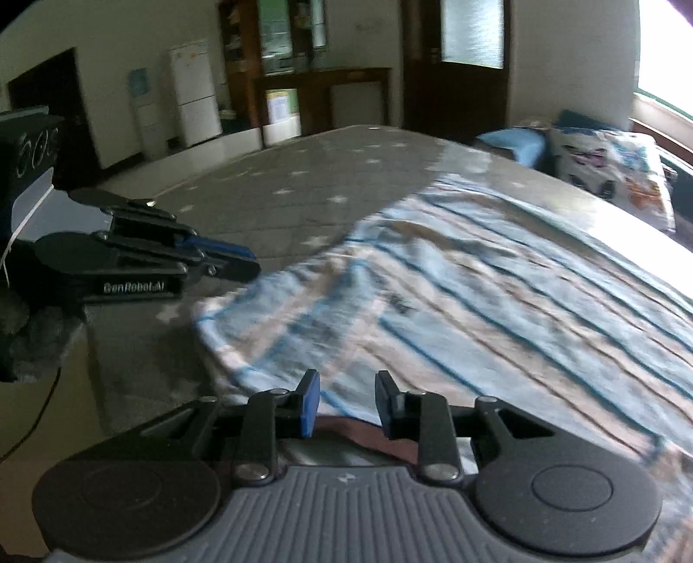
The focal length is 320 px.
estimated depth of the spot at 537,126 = 126.2cm
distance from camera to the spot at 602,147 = 98.4cm
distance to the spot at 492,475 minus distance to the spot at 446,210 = -29.5cm
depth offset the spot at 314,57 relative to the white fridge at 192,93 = -97.3cm
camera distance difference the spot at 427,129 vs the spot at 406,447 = 207.5cm
